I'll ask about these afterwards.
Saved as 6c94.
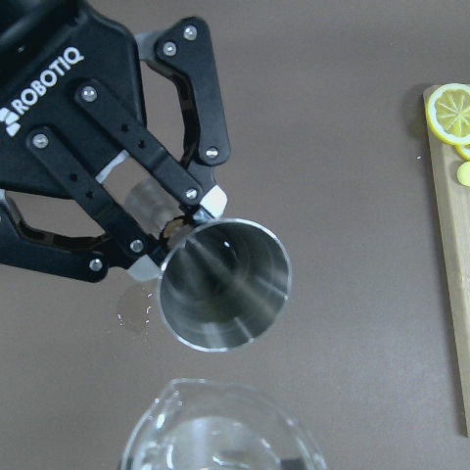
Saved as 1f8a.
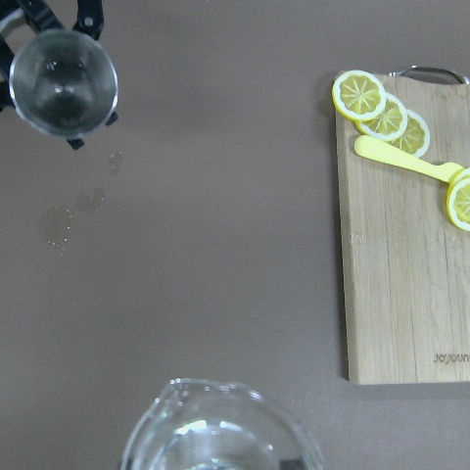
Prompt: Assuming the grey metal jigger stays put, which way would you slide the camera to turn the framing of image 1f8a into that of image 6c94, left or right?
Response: left

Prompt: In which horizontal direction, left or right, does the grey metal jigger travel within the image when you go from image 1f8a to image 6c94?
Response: right

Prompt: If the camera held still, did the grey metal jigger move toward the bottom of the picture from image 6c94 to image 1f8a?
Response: no

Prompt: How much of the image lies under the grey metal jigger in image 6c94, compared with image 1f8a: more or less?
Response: less

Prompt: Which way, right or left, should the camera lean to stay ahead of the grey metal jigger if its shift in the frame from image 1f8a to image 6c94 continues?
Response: right

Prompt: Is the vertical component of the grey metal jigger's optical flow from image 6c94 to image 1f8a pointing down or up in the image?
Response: up

